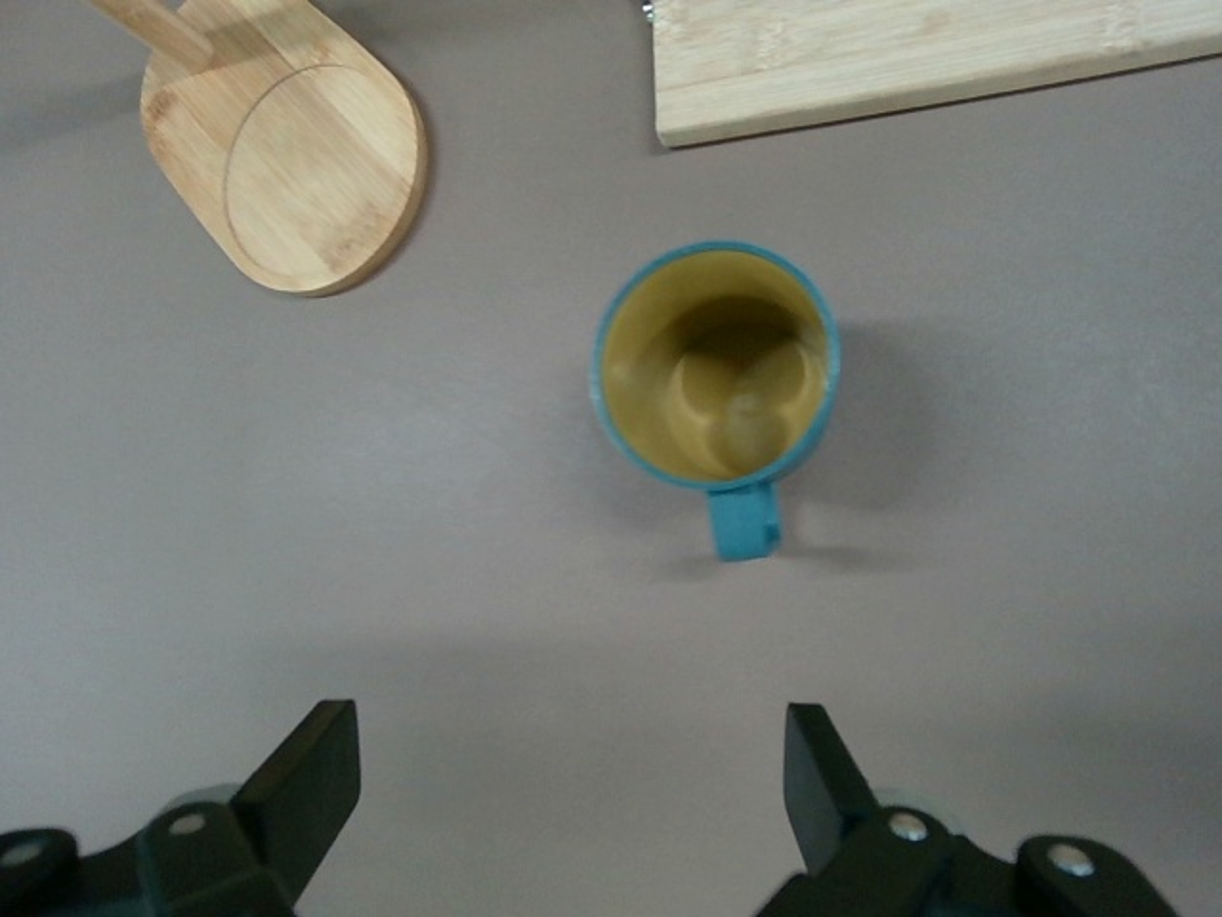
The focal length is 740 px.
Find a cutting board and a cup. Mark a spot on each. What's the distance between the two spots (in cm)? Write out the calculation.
Cutting board: pixel (766, 65), depth ≈ 33.0 cm
Cup: pixel (715, 373), depth ≈ 34.0 cm
Offset in the image plane ≈ 13.9 cm
Depth offset = 34.0 - 33.0 = 1.0 cm
Total distance = sqrt(offset in the image plane^2 + depth offset^2) = sqrt(13.9^2 + 1.0^2) = 13.9 cm
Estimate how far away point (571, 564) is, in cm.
36.0
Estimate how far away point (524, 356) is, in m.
0.37
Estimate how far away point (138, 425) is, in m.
0.45
